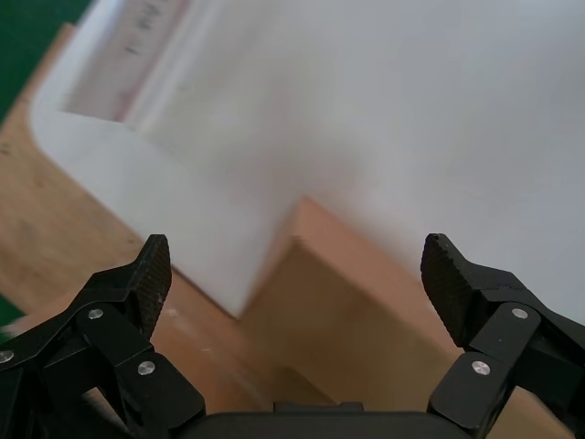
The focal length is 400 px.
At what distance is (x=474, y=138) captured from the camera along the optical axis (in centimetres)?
28.3

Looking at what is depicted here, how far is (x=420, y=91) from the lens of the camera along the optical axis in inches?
11.02

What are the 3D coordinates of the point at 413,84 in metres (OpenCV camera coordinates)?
(0.082, -0.092, 0.279)

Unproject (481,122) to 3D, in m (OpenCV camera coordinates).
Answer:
(0.128, -0.066, 0.280)

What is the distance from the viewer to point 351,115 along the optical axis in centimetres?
29.1

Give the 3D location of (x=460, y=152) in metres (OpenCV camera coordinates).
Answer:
(0.116, -0.047, 0.287)

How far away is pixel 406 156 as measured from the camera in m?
0.293

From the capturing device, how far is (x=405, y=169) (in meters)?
0.295

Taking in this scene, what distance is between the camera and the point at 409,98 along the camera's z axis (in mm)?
282

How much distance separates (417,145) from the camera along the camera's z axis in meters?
0.290

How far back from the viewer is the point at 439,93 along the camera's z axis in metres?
0.279

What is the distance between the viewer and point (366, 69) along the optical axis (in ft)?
0.921
